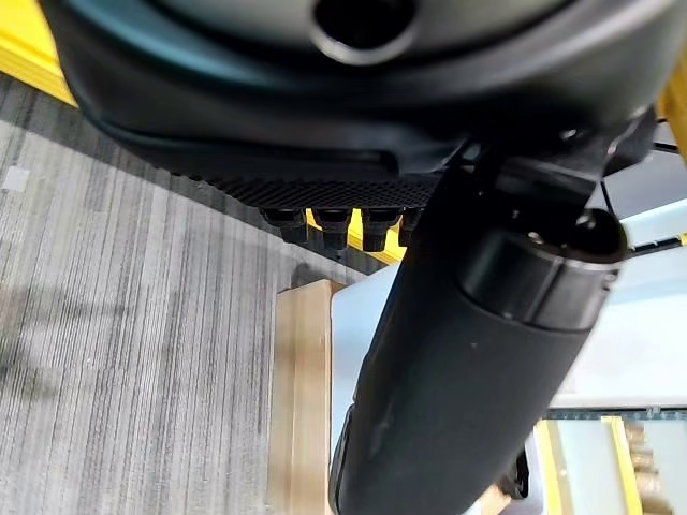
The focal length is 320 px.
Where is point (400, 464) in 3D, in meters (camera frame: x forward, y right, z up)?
(0.066, 0.008, -0.040)

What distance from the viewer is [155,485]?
571 millimetres

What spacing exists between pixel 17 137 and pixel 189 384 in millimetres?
513

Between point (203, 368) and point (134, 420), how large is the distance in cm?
14.1

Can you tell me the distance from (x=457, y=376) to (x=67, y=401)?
68.3cm

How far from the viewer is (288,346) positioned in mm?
795

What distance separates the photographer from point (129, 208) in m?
0.628

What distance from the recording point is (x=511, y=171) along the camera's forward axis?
0.172 feet

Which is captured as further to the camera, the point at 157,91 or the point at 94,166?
the point at 94,166

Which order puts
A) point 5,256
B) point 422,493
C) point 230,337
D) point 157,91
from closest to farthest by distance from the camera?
point 157,91 < point 422,493 < point 5,256 < point 230,337

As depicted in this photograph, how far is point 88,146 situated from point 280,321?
0.525 m

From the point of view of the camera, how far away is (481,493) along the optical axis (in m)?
0.070

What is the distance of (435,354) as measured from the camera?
0.056m

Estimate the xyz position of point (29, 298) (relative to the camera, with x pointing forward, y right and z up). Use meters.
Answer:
(0.496, -0.509, -0.046)

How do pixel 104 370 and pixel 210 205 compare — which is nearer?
pixel 104 370

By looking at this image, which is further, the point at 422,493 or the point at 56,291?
the point at 56,291

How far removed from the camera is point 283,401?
755 mm

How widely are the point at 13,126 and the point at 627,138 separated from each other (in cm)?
79.5

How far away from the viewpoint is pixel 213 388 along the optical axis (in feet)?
2.235

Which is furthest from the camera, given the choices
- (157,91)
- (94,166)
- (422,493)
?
(94,166)

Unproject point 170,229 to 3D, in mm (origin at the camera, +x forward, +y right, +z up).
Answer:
(678, -394, 83)

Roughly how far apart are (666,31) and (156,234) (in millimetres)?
761

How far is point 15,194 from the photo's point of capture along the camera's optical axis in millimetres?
506
